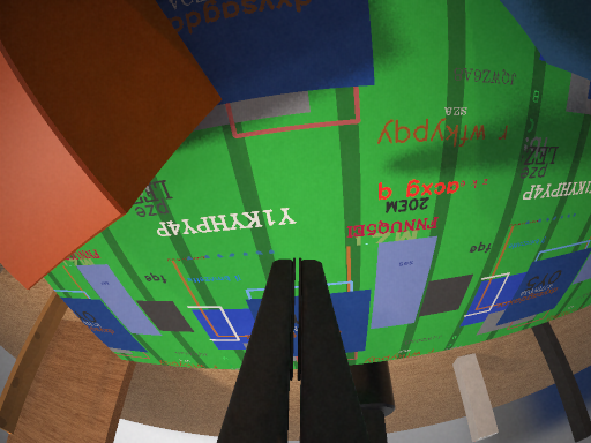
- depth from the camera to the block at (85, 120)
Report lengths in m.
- ~0.041 meters
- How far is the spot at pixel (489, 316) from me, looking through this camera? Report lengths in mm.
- ~200 millimeters
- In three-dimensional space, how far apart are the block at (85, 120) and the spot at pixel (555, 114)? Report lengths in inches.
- ~7.1 inches
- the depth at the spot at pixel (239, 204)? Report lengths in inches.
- ~5.3 inches
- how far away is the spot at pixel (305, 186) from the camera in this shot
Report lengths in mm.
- ~129 millimeters
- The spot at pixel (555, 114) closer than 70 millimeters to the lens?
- no
